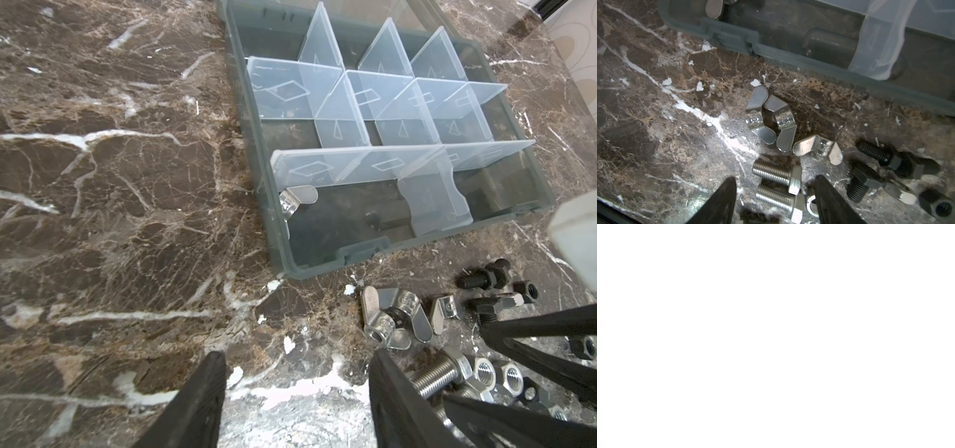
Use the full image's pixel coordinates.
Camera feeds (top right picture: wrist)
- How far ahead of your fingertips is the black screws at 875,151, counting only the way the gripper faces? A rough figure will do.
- 0.03 meters.
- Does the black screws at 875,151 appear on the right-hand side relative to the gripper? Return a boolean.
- True
